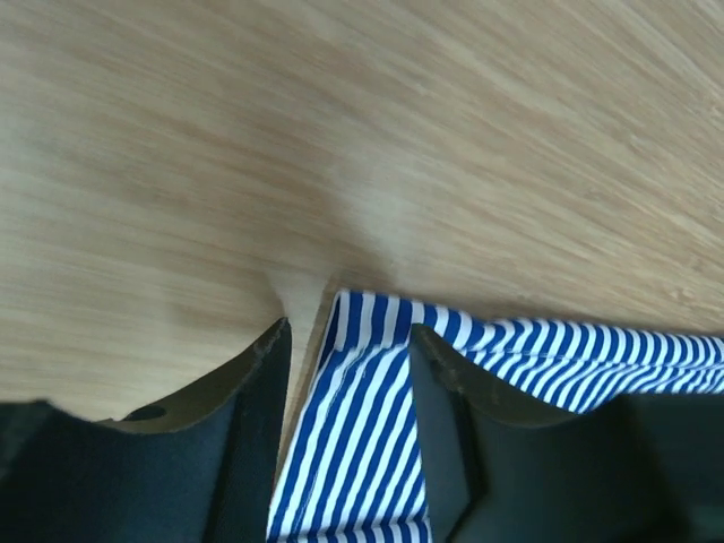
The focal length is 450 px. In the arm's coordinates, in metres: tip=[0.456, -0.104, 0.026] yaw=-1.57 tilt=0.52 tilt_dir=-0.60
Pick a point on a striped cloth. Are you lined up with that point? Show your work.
Striped cloth: at (351, 485)
Spot straight below the gripper: (351, 325)
Gap right in the image ≈ 0.002 m
Gap up in the image ≈ -0.090 m
Image right, in the arm's axes = (cos(yaw), sin(yaw)) = (cos(-1.57), sin(-1.57)) = (0.001, -1.000)
Image up, in the arm's axes = (-sin(yaw), cos(yaw)) = (1.000, 0.001)
Move = gap right * image right + gap up * image up = 0.002 * (0.001, -1.000) + (-0.090) * (1.000, 0.001) = (-0.090, -0.002) m
Goal = tip + move = (0.456, -0.104) + (-0.090, -0.002) = (0.366, -0.106) m
Distance to move = sqrt((-0.090)^2 + (-0.002)^2) = 0.090 m
Lined up (within 0.02 m)? 0.090 >= 0.02, so no
